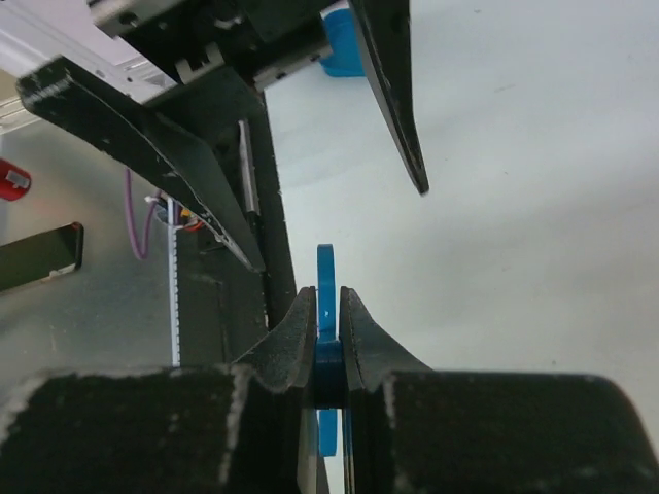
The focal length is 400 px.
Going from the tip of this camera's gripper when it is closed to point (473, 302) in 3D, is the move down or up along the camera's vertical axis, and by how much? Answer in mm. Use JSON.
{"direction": "down", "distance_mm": 39}

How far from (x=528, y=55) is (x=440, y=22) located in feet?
0.44

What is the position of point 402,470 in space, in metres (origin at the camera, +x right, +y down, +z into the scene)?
(0.005, 0.017, 0.030)

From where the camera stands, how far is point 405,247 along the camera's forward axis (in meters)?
0.47

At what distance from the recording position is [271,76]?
19.2 centimetres

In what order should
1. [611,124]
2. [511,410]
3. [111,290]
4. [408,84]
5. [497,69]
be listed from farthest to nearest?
[111,290], [497,69], [611,124], [408,84], [511,410]

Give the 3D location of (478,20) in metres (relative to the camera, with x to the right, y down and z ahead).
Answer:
(0.200, -0.318, 0.552)

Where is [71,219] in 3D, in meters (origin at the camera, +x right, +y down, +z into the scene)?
(-0.409, -0.047, 0.620)

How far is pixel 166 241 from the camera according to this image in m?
0.56

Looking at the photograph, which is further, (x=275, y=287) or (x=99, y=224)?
(x=99, y=224)

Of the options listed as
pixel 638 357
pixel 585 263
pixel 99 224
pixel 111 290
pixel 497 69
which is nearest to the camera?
pixel 638 357

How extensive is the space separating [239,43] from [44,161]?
691 millimetres

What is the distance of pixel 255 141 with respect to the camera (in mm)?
580

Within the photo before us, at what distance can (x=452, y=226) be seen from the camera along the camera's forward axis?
0.46 m

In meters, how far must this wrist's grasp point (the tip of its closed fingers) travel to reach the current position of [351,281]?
0.32

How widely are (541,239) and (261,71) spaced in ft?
1.20

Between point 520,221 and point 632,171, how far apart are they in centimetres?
13.1

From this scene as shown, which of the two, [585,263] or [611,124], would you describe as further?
[611,124]

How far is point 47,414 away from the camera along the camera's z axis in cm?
3.3

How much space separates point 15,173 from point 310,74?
508 millimetres

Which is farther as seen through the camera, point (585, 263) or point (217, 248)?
point (217, 248)

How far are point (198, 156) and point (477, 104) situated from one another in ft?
1.37

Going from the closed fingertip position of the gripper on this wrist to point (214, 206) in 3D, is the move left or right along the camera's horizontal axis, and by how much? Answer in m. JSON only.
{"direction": "left", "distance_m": 0.058}

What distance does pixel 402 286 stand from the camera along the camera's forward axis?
45.5 centimetres

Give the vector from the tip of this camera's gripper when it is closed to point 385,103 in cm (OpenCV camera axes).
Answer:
(2.4, -8.2, 2.8)

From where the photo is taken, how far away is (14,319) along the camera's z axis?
0.58 metres

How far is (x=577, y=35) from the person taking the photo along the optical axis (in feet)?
1.66
